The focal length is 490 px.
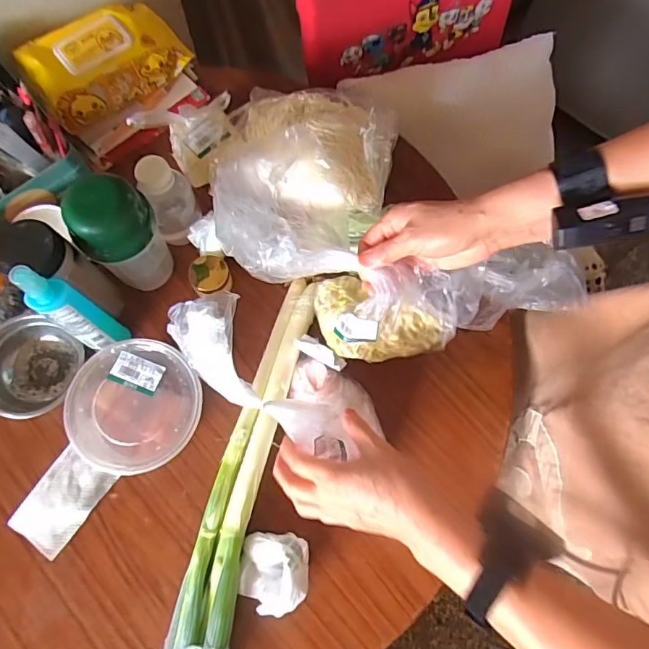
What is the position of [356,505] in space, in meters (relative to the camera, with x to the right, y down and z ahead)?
(0.029, 0.162, 0.434)

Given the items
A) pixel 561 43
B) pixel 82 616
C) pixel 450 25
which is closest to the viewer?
pixel 82 616

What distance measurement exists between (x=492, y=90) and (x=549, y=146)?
16.6 cm

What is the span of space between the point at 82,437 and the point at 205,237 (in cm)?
28.3

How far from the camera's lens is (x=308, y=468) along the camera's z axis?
0.454 meters

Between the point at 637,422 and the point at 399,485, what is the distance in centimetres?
20.6

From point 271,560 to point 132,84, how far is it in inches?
25.70

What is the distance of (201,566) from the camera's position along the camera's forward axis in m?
0.520

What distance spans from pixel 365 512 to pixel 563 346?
342 millimetres

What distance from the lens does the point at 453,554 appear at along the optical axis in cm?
38.2

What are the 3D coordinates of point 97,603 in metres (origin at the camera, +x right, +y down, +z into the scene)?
(-0.254, 0.312, 0.543)

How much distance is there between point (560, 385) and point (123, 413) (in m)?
0.517

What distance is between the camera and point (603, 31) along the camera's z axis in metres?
1.372

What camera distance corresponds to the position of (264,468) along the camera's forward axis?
55.3 centimetres

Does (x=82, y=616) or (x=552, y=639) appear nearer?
(x=552, y=639)

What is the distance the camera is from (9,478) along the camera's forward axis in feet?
1.907

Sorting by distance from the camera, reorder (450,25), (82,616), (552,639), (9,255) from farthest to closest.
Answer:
1. (450,25)
2. (82,616)
3. (9,255)
4. (552,639)

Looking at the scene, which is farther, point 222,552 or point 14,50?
point 14,50

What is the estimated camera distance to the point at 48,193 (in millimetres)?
627

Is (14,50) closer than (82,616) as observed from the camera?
No

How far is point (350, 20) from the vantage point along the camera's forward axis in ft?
2.597

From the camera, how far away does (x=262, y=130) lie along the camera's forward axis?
64.5 centimetres

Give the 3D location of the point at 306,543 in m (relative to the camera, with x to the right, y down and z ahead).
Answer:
(-0.021, 0.246, 0.543)
